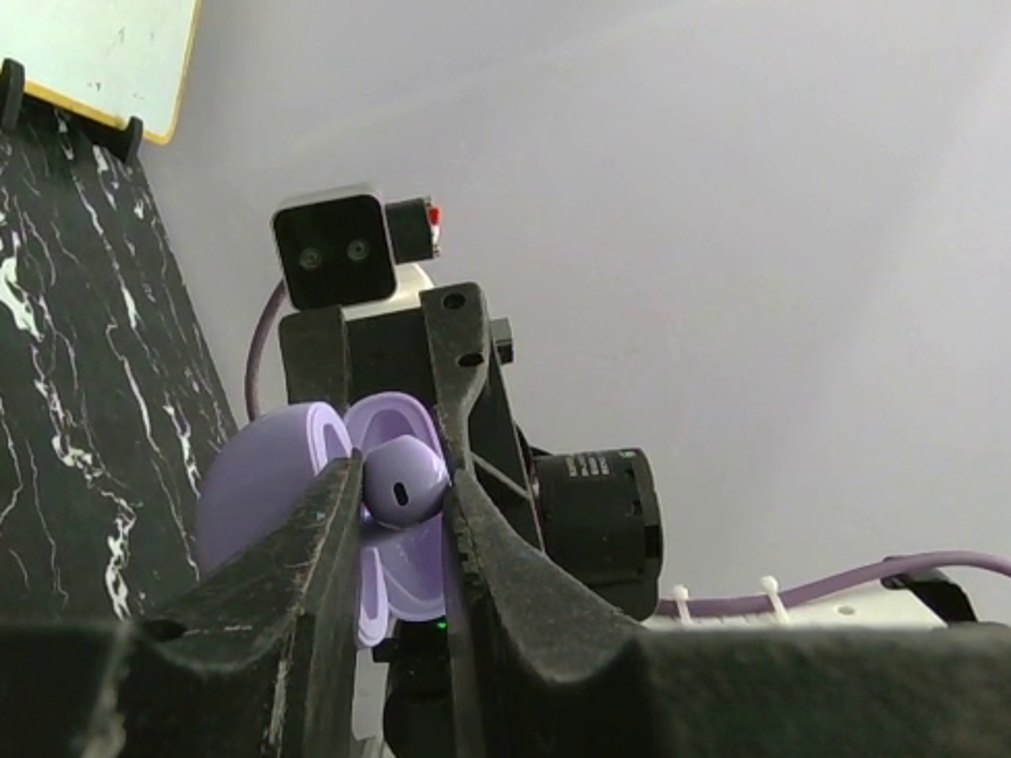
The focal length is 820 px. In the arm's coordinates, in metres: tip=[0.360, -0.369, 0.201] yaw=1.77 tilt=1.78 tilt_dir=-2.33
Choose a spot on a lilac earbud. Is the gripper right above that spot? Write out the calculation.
Lilac earbud: at (405, 473)
Going straight down, the gripper lands at: (399, 483)
Offset right in the picture ≈ -0.003 m
Offset up in the picture ≈ -0.004 m
Picture right, in the arm's axes = (cos(yaw), sin(yaw)) = (cos(1.77), sin(1.77)) = (-0.198, 0.980)
Picture up, in the arm's axes = (-sin(yaw), cos(yaw)) = (-0.980, -0.198)
Move = offset right × picture right + offset up × picture up = -0.003 × (-0.198, 0.980) + (-0.004) × (-0.980, -0.198) = (0.005, -0.002) m
Goal = tip + move = (0.360, -0.369) + (0.005, -0.002) = (0.365, -0.371) m
Distance to move = √(0.005² + (-0.002)²) = 0.005 m
Lined up (within 0.02 m)? 0.005 < 0.02, so yes
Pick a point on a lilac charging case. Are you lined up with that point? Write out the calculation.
Lilac charging case: at (266, 467)
Going straight down, the gripper lands at: (399, 483)
Offset right in the picture ≈ -0.011 m
Offset up in the picture ≈ 0.001 m
Picture right, in the arm's axes = (cos(yaw), sin(yaw)) = (cos(1.77), sin(1.77)) = (-0.198, 0.980)
Picture up, in the arm's axes = (-sin(yaw), cos(yaw)) = (-0.980, -0.198)
Move = offset right × picture right + offset up × picture up = -0.011 × (-0.198, 0.980) + 0.001 × (-0.980, -0.198) = (0.001, -0.011) m
Goal = tip + move = (0.360, -0.369) + (0.001, -0.011) = (0.361, -0.380) m
Distance to move = √(0.001² + (-0.011)²) = 0.011 m
Lined up (within 0.02 m)? 0.011 < 0.02, so yes
